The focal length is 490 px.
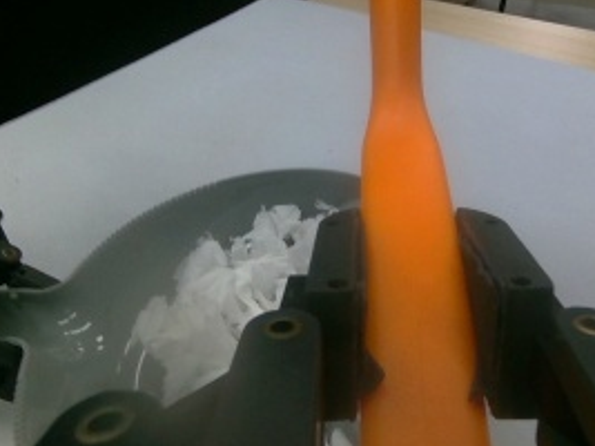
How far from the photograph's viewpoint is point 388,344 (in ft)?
0.280

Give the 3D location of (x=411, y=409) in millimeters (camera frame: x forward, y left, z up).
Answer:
(77, -19, -30)

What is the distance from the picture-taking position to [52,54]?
2.368 ft

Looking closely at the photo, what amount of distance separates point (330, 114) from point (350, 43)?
0.111m

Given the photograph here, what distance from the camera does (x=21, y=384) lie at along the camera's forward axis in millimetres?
189

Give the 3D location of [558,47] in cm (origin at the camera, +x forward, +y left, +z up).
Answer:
(37.3, -21.5, 14.5)

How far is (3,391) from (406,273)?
6.93 inches

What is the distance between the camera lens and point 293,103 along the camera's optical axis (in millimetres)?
360

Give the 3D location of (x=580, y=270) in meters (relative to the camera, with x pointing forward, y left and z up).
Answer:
(0.201, -0.126, -0.022)

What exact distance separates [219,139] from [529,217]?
0.212m

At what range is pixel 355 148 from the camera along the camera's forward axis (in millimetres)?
304

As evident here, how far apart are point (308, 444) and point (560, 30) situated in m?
0.455

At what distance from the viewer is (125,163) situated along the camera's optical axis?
1.143 ft

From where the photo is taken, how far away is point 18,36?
2.253 ft

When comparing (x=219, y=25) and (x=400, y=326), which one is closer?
(x=400, y=326)

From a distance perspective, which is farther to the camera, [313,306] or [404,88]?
[404,88]

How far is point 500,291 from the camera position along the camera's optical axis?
0.074m

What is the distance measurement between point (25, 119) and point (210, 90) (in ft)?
0.516

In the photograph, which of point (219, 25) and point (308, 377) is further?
point (219, 25)

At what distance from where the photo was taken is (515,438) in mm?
160

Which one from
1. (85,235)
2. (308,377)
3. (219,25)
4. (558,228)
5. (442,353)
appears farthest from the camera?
(219,25)

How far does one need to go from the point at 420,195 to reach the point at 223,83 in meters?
0.323

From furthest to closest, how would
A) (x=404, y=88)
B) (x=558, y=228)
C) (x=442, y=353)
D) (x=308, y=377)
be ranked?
(x=558, y=228) → (x=404, y=88) → (x=442, y=353) → (x=308, y=377)
